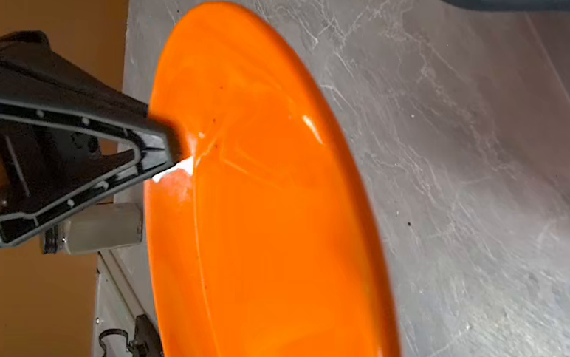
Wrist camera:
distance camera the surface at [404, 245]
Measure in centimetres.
27.6 centimetres

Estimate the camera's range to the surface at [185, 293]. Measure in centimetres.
21.7 centimetres

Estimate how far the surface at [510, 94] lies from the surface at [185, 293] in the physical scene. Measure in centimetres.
16.2 centimetres

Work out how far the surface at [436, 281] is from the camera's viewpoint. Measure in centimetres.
25.9 centimetres

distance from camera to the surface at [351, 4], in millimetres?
299 millimetres

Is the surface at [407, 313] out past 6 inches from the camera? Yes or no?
yes

